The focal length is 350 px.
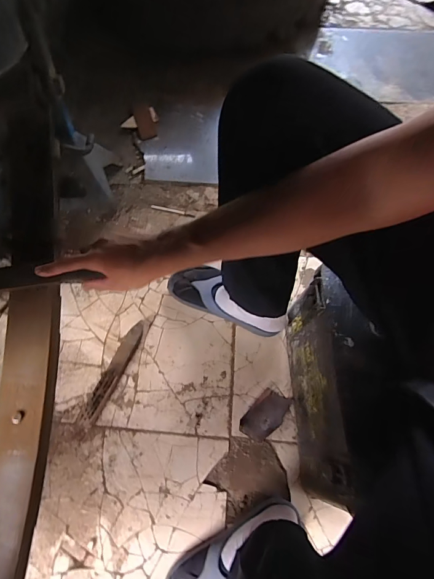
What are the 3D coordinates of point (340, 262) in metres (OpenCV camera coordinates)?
(0.149, -0.031, 0.456)

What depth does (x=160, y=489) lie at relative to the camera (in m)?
0.602

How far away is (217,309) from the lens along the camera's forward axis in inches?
27.35

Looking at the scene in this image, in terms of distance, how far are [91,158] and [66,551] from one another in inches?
29.92

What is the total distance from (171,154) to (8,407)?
692 mm

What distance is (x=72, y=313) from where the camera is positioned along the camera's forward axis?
715 mm

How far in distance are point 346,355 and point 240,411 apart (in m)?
0.249

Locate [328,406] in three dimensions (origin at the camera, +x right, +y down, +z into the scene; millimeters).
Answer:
(160, 172, 523)

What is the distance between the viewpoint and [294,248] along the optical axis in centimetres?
38.0

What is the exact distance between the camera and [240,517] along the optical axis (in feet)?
1.986

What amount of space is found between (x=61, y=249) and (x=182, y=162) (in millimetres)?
357

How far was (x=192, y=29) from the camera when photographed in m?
0.932

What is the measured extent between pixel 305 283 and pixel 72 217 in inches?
21.43

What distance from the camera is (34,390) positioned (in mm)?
434

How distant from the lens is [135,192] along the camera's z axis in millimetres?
851

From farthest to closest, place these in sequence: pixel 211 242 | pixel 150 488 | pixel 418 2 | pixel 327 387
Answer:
pixel 418 2
pixel 150 488
pixel 327 387
pixel 211 242

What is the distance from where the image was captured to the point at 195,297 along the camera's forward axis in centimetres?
71.3

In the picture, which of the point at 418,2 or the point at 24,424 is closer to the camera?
the point at 24,424

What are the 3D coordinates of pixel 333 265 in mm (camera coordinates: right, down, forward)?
(141, -27, 458)

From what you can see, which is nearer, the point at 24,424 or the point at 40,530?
the point at 24,424

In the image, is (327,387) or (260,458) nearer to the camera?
(327,387)

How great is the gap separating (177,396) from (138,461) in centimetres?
13.9

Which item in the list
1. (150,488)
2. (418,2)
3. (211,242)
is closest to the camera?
(211,242)
